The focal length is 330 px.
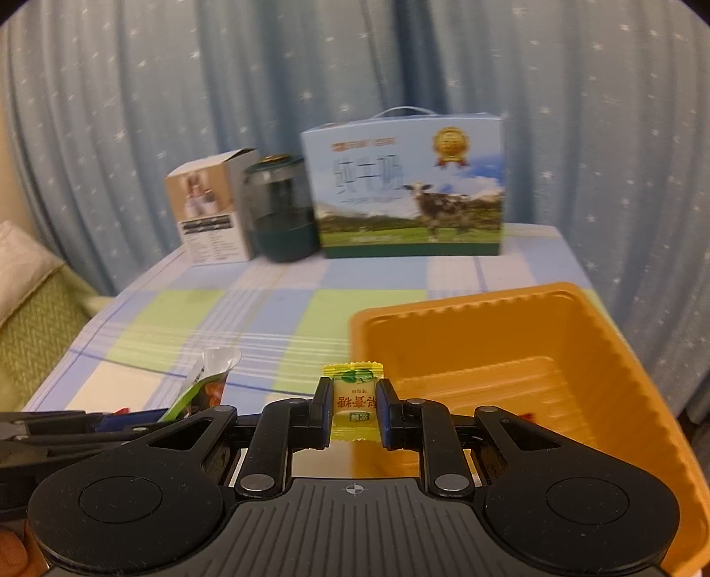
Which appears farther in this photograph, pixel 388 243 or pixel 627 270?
pixel 627 270

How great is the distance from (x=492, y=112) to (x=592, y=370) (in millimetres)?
515

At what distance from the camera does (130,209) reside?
80.7 cm

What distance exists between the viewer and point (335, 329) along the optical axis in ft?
1.248

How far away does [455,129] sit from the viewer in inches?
14.88

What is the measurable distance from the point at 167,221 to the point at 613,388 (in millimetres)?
1039

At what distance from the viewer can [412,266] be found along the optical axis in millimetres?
473

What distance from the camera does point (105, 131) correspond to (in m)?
0.661

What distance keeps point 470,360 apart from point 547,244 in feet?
1.064

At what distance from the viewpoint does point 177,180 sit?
494 millimetres

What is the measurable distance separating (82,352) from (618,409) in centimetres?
68.3

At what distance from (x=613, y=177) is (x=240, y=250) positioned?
2.479 ft

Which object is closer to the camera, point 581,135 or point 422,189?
point 422,189

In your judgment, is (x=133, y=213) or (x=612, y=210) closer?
(x=612, y=210)

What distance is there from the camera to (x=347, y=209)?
0.476 meters

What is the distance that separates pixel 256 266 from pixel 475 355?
1.294 feet

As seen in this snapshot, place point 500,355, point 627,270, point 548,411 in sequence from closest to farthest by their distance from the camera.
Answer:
point 548,411 → point 500,355 → point 627,270

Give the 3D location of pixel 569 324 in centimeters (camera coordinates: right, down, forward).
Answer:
(19.8, 1.5, 25.9)

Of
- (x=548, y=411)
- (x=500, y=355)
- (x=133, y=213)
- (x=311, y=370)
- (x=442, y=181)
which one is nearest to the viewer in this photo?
(x=548, y=411)

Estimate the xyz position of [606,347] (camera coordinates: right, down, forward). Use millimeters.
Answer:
(202, 32, 208)

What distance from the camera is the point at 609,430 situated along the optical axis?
0.189 meters

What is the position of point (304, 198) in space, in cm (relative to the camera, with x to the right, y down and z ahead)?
(-7.5, -16.8, 49.1)

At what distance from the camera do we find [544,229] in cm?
52.5
